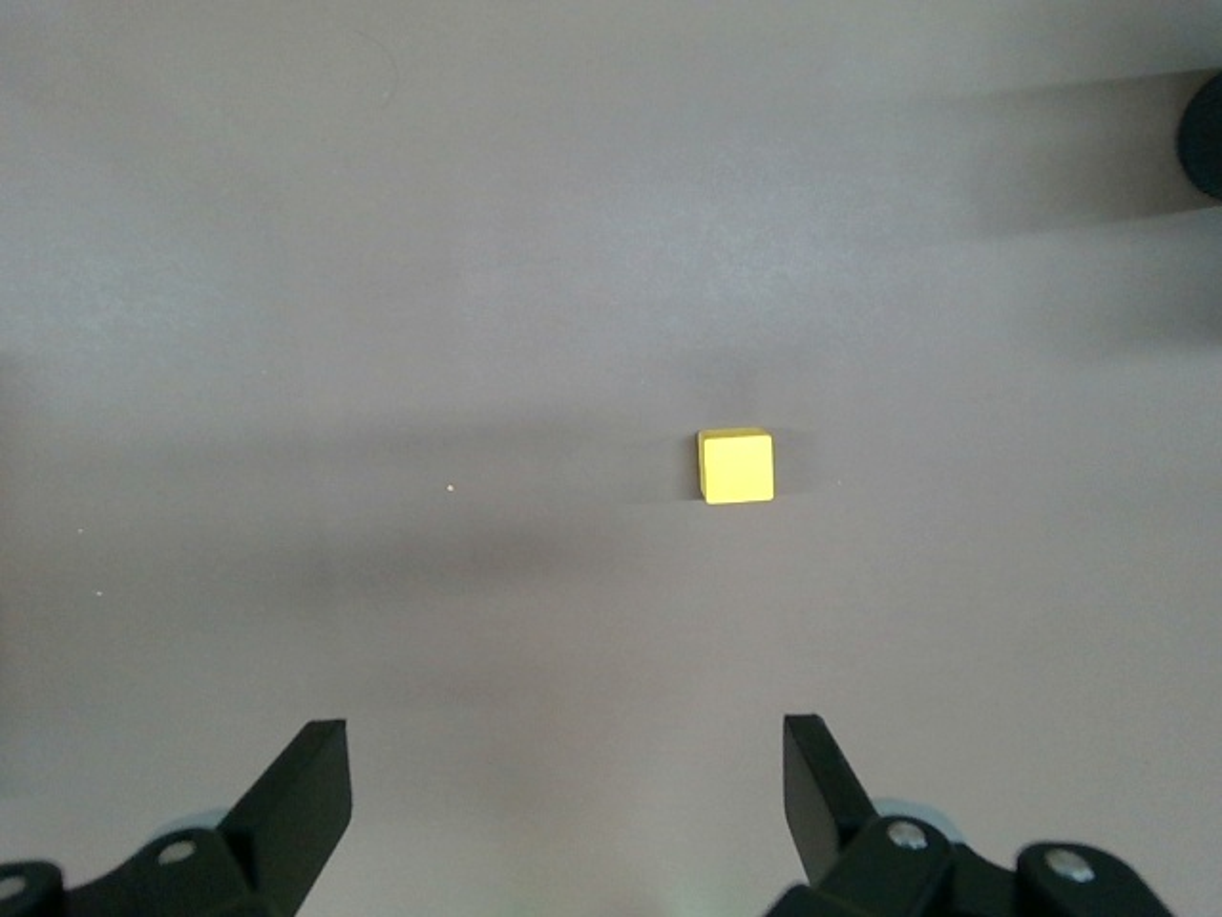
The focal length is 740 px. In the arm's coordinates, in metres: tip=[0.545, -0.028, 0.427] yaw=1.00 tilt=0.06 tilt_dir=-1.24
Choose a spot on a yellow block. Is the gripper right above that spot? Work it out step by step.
Yellow block: at (736, 457)
Going straight down, the gripper lands at: (618, 447)
Error right in the picture ~ 0.087 m
Error up in the picture ~ -0.001 m
Picture right, in the arm's axes = (cos(yaw), sin(yaw)) = (cos(1.00), sin(1.00)) = (0.540, 0.841)
Picture up, in the arm's axes = (-sin(yaw), cos(yaw)) = (-0.841, 0.540)
Move = error right * picture right + error up * picture up = 0.087 * (0.540, 0.841) + (-0.001) * (-0.841, 0.540) = (0.048, 0.073) m
Goal = tip + move = (0.545, -0.028) + (0.048, 0.073) = (0.593, 0.045) m
Length of the move = sqrt(0.048**2 + 0.073**2) = 0.087 m
Lined up (within 0.02 m)? 0.087 >= 0.02, so no
